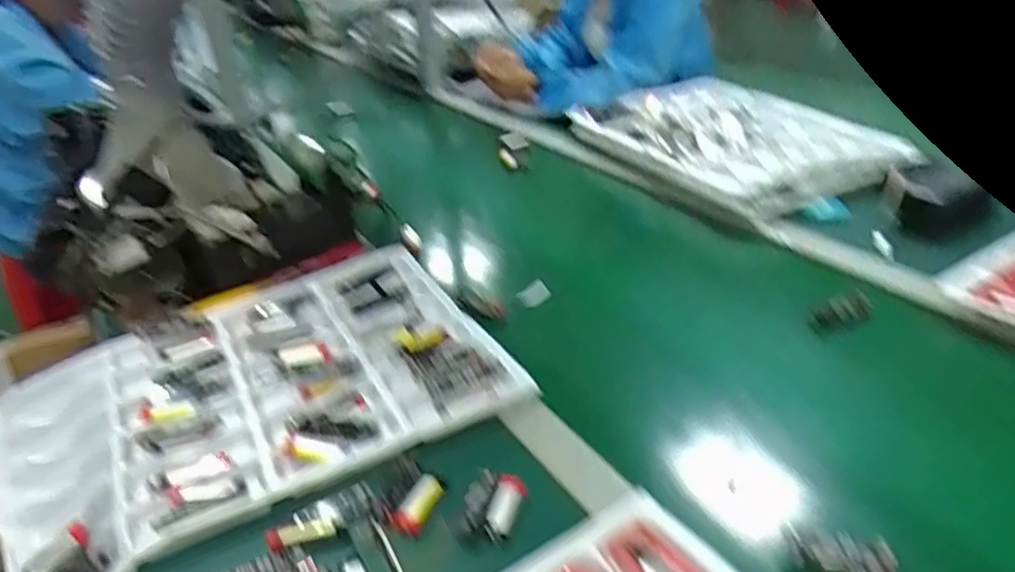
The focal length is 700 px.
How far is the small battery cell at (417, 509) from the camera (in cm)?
52.4
